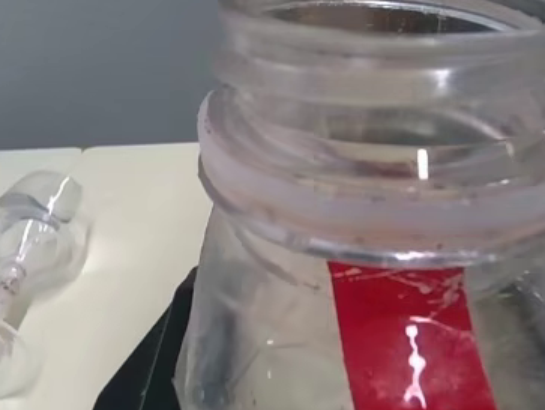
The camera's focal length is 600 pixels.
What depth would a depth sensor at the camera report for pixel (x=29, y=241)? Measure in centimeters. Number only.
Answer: 43.1
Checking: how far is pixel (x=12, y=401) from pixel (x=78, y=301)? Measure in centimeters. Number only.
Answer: 8.5
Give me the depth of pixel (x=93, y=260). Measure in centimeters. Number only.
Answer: 46.0
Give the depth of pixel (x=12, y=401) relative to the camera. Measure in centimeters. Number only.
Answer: 35.0
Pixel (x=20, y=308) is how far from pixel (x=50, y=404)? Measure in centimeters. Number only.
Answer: 9.6
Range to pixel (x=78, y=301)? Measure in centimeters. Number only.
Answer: 41.8
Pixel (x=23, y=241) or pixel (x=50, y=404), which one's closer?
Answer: pixel (x=50, y=404)
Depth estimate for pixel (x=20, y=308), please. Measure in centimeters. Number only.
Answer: 41.7
